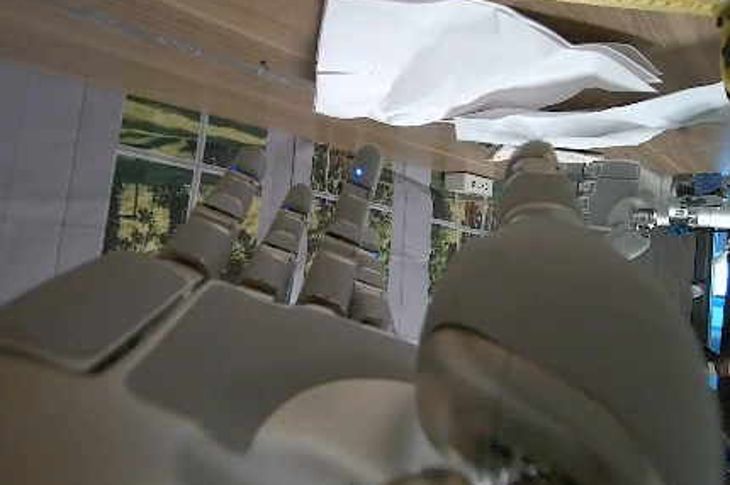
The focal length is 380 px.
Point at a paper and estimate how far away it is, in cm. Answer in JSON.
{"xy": [432, 56], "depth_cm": 34.3}
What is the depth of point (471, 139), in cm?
65.2
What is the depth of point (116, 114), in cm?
57.1
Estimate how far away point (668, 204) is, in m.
0.47
